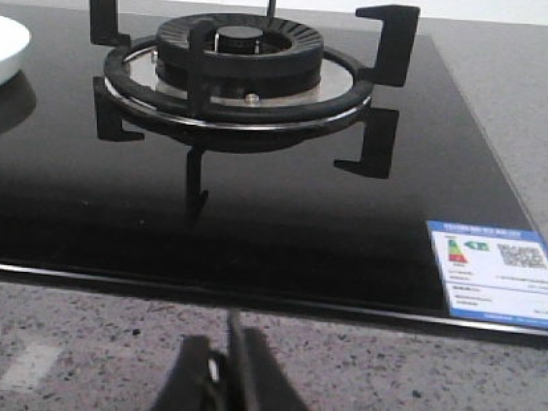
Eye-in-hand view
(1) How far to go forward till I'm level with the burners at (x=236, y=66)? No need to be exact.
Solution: 11 inches
